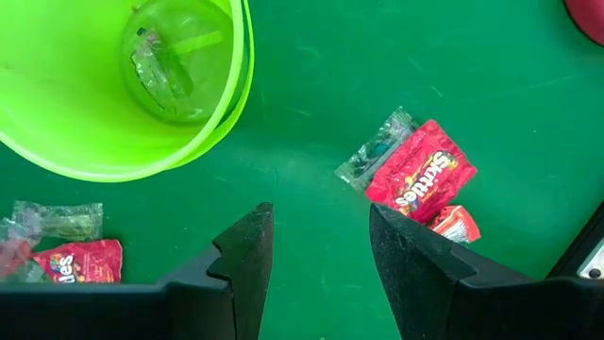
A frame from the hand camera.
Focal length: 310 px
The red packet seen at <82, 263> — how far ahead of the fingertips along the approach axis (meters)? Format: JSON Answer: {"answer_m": 0.136}
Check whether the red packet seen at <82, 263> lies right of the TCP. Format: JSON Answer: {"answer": false}
